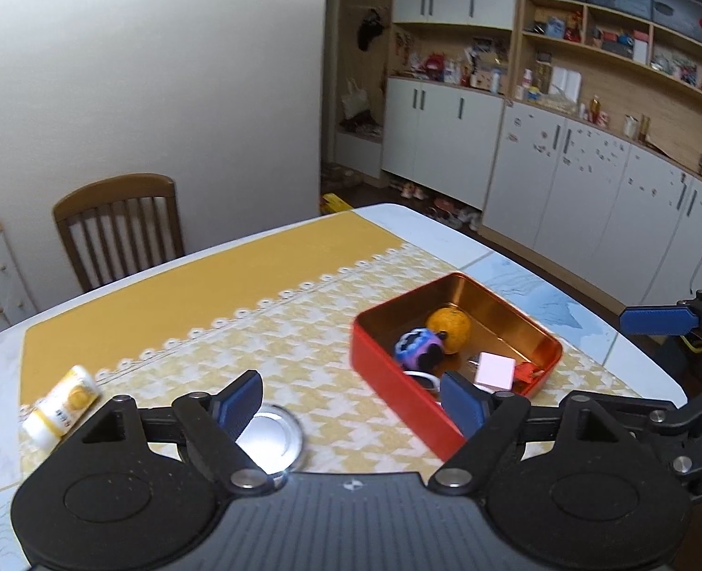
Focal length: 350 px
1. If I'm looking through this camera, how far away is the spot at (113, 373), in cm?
34.8 cm
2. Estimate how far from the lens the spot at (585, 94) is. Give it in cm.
157.5 cm
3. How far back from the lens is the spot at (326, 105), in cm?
293.5 cm
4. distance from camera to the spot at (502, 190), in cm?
204.8 cm
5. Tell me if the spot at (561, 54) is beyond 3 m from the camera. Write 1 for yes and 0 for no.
0
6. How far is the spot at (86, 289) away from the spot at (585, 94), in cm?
275.8 cm
